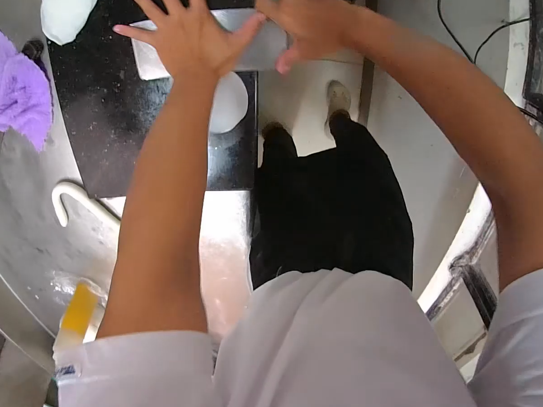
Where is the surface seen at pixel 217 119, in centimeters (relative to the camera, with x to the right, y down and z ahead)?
(-7.5, -12.5, 39.3)

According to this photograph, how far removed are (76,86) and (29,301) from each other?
2.668ft

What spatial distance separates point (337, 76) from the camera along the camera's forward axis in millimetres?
1134

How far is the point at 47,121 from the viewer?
0.351 metres

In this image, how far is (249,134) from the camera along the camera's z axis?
1.363 ft

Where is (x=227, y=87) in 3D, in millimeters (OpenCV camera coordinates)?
(-56, -164, 362)

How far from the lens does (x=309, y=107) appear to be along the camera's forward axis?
4.100 feet

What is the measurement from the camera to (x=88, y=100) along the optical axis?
0.333 m

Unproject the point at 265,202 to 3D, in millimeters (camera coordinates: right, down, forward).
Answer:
(-14, -3, 674)

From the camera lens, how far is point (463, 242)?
0.621 metres

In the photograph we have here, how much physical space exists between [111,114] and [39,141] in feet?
0.594

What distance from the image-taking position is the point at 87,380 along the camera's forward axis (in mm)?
112

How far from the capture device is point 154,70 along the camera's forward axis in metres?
0.324

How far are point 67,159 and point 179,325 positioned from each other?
41.9cm

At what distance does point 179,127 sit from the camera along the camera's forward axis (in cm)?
24.6
